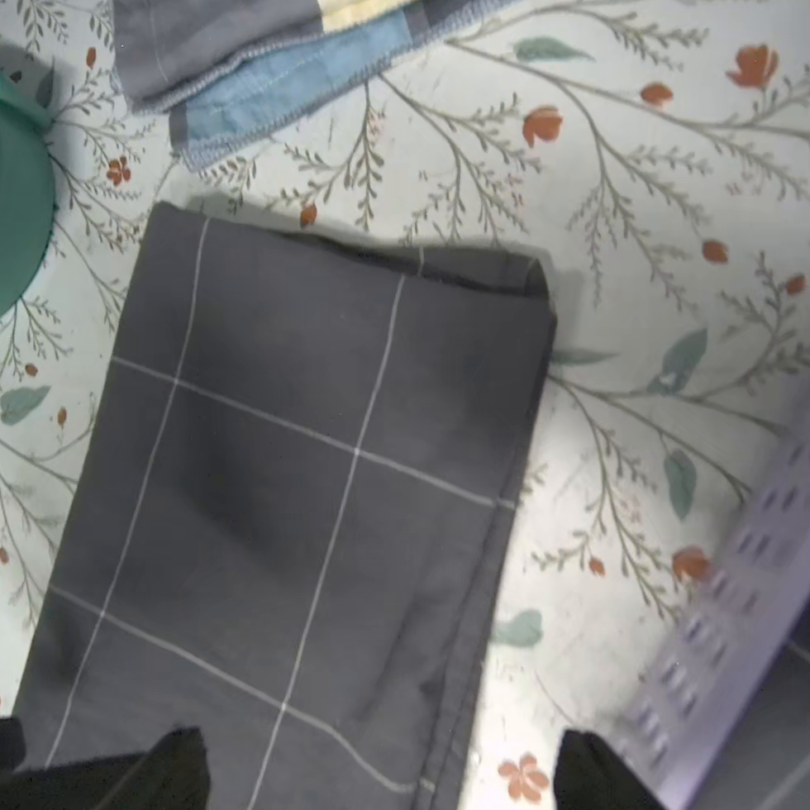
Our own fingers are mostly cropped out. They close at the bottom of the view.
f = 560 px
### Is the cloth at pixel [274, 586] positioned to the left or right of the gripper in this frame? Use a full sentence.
Horizontally, the cloth at pixel [274, 586] is offset from the gripper to the left.

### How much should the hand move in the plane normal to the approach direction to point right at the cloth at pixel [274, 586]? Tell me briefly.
You'd move 49 mm left and 62 mm down.

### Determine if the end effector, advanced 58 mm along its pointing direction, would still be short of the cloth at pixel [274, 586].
Yes.

